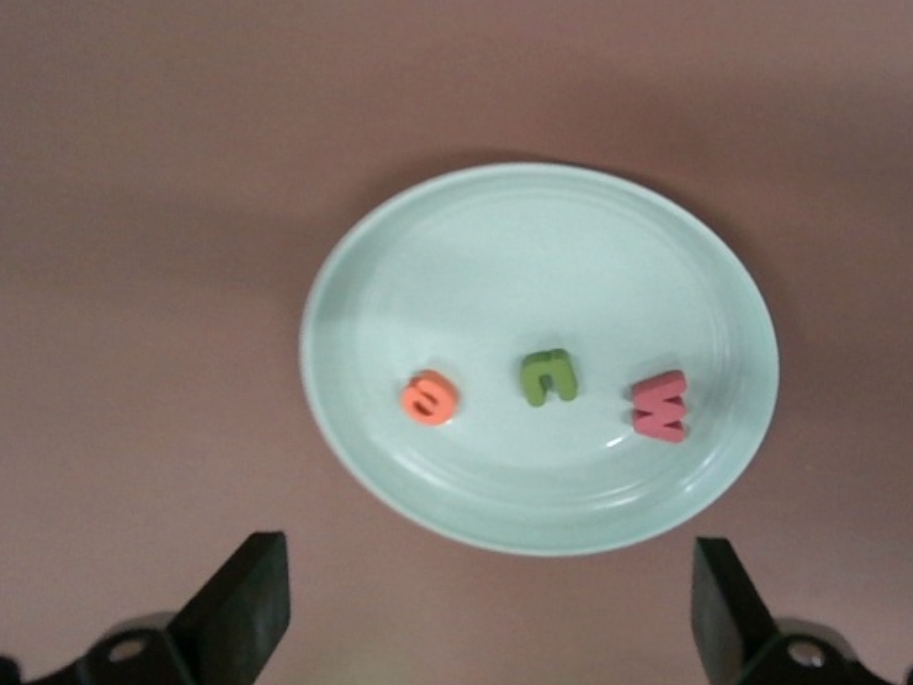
<question>Quick check: the pale green plate wider than 84 millimeters?</question>
<answer>yes</answer>
<question>the depth at the pale green plate, in millimeters? Answer in a sentence.</question>
<answer>I'd estimate 286 millimeters.</answer>
